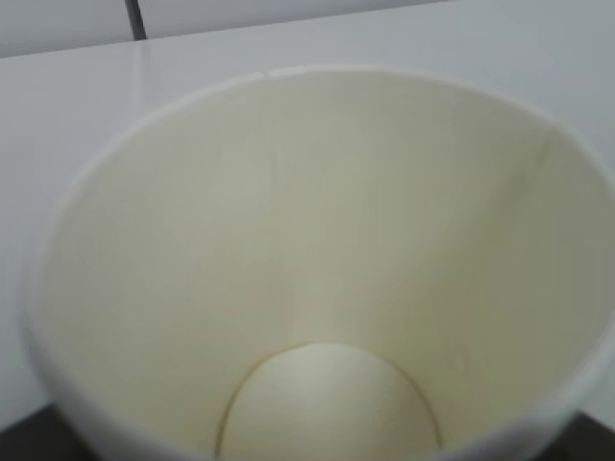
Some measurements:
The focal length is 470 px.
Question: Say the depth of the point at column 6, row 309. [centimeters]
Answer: 14.4

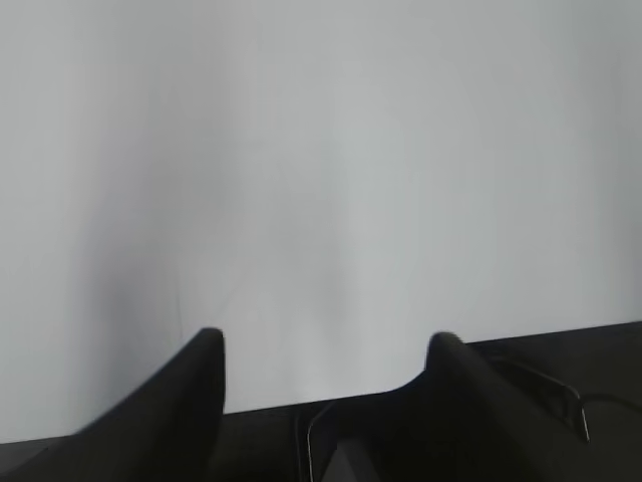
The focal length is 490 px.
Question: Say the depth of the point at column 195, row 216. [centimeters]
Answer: 33.5

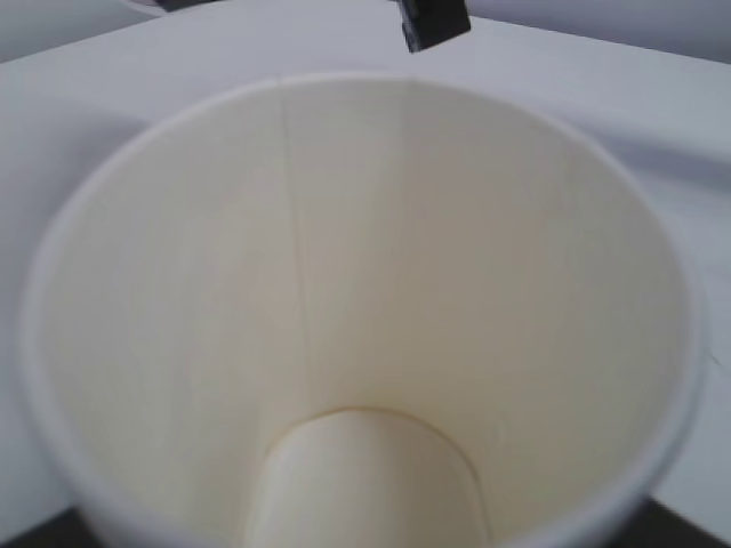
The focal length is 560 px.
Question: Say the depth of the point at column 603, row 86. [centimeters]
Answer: 44.2

